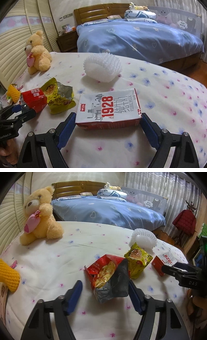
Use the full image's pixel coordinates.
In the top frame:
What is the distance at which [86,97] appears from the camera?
111 mm

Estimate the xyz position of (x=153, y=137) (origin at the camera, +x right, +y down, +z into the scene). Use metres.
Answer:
(0.048, 0.051, 0.059)

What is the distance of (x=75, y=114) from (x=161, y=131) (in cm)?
10.0

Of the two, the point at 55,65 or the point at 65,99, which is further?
the point at 55,65

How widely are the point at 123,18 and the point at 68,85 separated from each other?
2.020m

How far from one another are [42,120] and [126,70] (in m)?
0.199

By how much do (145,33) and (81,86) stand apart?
41.8 centimetres

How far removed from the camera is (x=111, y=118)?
0.086 metres

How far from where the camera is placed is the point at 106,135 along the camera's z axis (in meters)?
0.094

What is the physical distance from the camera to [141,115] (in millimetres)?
80

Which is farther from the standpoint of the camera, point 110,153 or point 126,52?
point 126,52

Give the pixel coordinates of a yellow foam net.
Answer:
[13,95]

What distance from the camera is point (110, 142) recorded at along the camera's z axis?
8.6cm

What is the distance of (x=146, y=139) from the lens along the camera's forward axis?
0.258 ft

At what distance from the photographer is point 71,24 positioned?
1.412m

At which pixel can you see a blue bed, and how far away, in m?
(140, 38), 0.344 m

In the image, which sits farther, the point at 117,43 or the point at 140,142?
the point at 117,43

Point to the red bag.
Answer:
(35, 99)

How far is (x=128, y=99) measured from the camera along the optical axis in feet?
0.313

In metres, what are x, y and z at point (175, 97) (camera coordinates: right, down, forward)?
(0.121, 0.021, 0.106)
